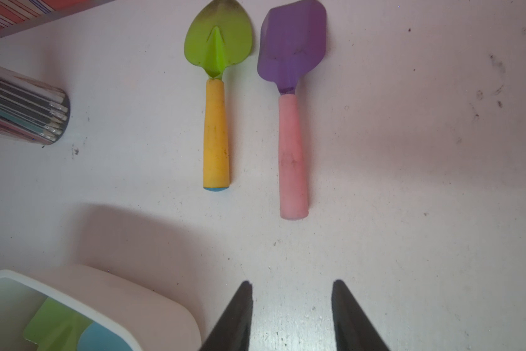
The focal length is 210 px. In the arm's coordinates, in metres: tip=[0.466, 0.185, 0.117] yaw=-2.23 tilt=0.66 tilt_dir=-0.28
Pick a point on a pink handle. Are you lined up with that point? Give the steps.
Pink handle: at (293, 154)
Where the gripper would land, going straight down: (322, 249)
Gap right in the image ≈ -0.020 m
Gap up in the image ≈ 0.076 m
Image right, in the arm's axes = (cos(yaw), sin(yaw)) = (cos(-2.23), sin(-2.23)) = (-0.612, -0.790)
Image up, in the arm's axes = (-sin(yaw), cos(yaw)) = (0.790, -0.612)
Move = gap right × image right + gap up × image up = -0.020 × (-0.612, -0.790) + 0.076 × (0.790, -0.612) = (0.072, -0.031) m
Goal = tip + move = (0.466, 0.185) + (0.072, -0.031) = (0.538, 0.154) m
Distance to move = √(0.072² + (-0.031)²) = 0.078 m
Lined up (within 0.02 m)? 0.078 ≥ 0.02, so no
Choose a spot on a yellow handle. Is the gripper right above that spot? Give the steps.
Yellow handle: at (215, 132)
Where the gripper would land, going straight down: (322, 249)
Gap right in the image ≈ -0.100 m
Gap up in the image ≈ 0.103 m
Image right, in the arm's axes = (cos(yaw), sin(yaw)) = (cos(-2.23), sin(-2.23)) = (-0.612, -0.790)
Image up, in the arm's axes = (-sin(yaw), cos(yaw)) = (0.790, -0.612)
Move = gap right × image right + gap up × image up = -0.100 × (-0.612, -0.790) + 0.103 × (0.790, -0.612) = (0.143, 0.016) m
Goal = tip + move = (0.466, 0.185) + (0.143, 0.016) = (0.609, 0.201) m
Distance to move = √(0.143² + 0.016²) = 0.144 m
Lined up (within 0.02 m)? 0.144 ≥ 0.02, so no
